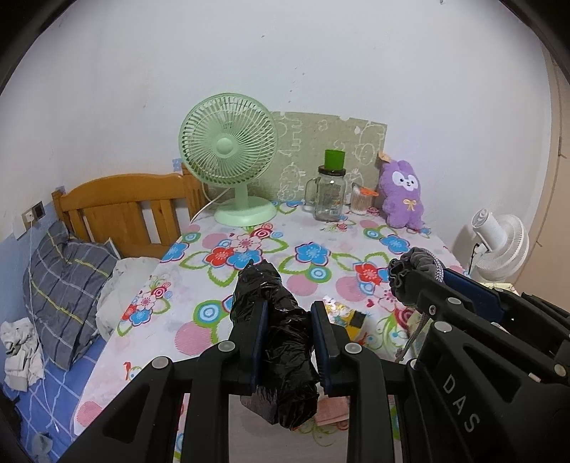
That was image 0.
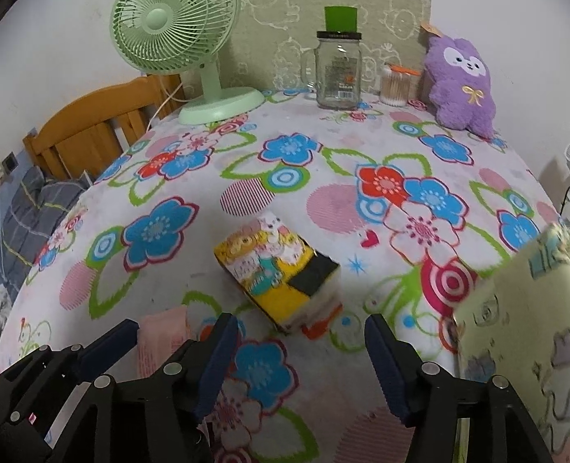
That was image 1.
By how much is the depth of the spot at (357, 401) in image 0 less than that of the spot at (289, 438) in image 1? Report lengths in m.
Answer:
0.049 metres
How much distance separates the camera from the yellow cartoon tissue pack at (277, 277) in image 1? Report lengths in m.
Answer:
0.146 metres
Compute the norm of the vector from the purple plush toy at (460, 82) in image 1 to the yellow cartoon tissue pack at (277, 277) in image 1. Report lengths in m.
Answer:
0.441 metres
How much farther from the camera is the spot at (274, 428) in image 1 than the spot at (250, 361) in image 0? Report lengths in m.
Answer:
0.033 metres
